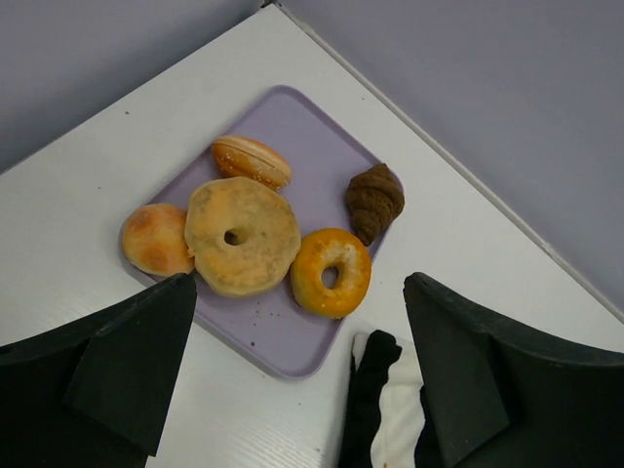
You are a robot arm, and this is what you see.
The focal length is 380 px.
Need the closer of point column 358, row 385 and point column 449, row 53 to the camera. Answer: point column 358, row 385
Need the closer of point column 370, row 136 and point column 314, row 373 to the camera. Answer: point column 314, row 373
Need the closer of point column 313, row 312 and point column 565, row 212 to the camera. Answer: point column 313, row 312
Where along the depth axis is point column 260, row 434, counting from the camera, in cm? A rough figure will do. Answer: 32 cm
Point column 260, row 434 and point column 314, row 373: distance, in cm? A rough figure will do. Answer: 7 cm
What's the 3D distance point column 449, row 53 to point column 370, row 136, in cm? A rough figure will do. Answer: 16 cm
